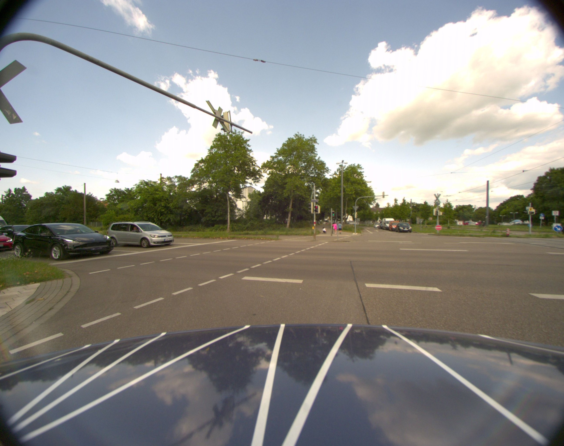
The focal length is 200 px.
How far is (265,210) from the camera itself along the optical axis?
4064cm

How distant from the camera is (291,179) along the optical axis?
27678mm

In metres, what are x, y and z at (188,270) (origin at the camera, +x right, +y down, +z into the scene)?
(-3.35, 1.60, 7.04)

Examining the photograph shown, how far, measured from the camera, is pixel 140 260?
8.94m

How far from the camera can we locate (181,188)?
31.4 m

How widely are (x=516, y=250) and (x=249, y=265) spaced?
45.2ft

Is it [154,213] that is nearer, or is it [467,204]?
[154,213]

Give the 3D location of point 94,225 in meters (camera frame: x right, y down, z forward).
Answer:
(-45.39, 0.04, 47.57)

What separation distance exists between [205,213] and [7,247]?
20905 mm

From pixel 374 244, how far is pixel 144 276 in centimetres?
1318

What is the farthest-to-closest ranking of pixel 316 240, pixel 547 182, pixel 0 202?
pixel 0 202 > pixel 547 182 > pixel 316 240

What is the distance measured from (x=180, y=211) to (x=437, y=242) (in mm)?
33397

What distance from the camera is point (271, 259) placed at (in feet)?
28.9

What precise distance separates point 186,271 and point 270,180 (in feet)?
69.6

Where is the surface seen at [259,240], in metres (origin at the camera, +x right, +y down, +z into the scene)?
(-1.93, 1.27, 16.23)

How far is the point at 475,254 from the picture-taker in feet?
30.5

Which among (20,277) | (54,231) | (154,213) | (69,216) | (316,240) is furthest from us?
(69,216)

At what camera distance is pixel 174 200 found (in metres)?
32.3

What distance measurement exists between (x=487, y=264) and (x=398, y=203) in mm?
47454

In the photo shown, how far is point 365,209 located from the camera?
68.2 m

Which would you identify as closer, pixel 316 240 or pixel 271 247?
pixel 271 247

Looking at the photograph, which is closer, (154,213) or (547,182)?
(154,213)

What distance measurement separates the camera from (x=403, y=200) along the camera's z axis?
42044mm
